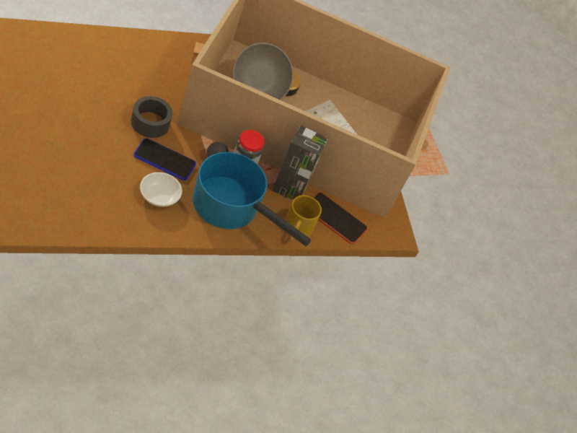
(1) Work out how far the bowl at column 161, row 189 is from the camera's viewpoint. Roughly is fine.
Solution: About 8 feet.
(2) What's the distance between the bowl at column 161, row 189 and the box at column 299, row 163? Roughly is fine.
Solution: I'd say 1 foot.
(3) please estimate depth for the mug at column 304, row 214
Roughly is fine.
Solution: Roughly 9 feet from the viewpoint.
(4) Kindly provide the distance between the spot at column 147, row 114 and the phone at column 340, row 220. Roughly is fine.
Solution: Straight line: 2 feet.
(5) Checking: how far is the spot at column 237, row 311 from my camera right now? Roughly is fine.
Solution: Roughly 11 feet from the viewpoint.
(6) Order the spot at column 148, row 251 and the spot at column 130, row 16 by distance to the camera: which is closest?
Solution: The closer one is the spot at column 148, row 251.
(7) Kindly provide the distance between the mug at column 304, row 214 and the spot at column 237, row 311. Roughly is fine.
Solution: Looks like 3 feet.
